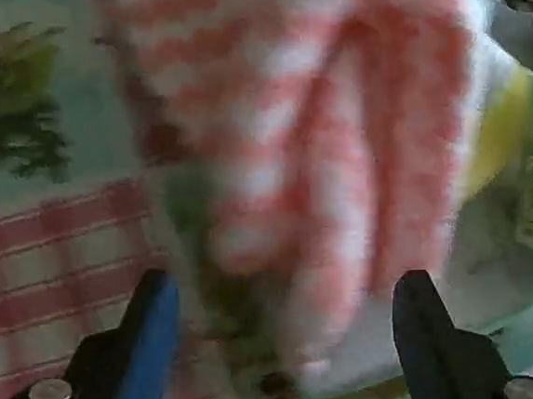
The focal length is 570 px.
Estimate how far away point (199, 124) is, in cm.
17.3
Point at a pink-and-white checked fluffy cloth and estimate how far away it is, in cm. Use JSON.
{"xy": [301, 34], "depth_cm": 14.2}
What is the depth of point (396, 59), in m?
0.17
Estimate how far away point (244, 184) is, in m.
0.15
